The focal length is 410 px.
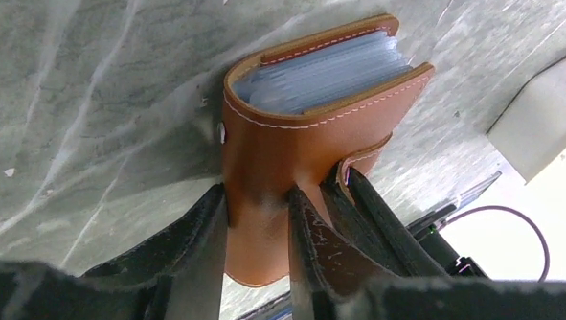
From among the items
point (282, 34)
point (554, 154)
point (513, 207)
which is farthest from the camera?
point (513, 207)

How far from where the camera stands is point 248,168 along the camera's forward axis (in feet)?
0.414

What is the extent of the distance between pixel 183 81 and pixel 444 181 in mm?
425

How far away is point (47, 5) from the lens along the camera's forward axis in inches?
2.93

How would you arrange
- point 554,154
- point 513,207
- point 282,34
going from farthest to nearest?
point 513,207 > point 554,154 > point 282,34

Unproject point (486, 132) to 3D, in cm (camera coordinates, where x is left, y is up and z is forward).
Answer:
(-20.2, 2.7, 41.1)

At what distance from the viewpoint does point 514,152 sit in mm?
399

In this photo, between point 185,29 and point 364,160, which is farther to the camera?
point 364,160

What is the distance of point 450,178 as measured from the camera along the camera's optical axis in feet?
1.591

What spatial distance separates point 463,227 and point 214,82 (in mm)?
870

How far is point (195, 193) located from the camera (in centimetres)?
15.9

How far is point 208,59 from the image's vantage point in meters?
0.110

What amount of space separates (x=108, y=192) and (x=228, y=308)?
219 millimetres

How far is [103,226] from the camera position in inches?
5.45

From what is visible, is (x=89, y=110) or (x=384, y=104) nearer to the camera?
(x=89, y=110)

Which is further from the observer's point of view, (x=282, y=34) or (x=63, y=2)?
(x=282, y=34)

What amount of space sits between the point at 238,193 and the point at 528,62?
0.276 meters

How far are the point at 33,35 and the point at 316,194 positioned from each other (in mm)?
105

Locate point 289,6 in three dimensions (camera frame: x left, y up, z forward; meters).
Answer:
(-0.002, 0.042, 0.113)

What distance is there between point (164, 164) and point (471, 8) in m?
0.149

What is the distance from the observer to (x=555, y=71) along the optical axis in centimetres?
35.6

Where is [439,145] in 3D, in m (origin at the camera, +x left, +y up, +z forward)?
(-0.125, 0.012, 0.333)

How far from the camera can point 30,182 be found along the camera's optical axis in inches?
4.11
